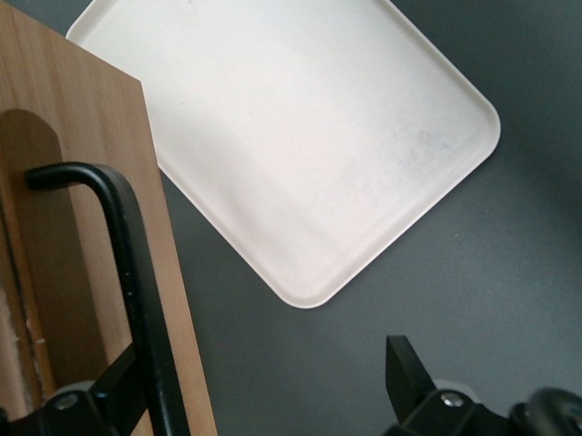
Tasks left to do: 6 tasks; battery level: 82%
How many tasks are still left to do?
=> 6 tasks are left
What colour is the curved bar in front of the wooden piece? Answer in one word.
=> Black
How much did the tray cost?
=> I can't tell the tray's price from the photo.
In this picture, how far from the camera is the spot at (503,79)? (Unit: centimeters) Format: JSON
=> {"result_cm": 35.4}
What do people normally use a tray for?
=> A tray is normally used for carrying or holding things such as food or small items.
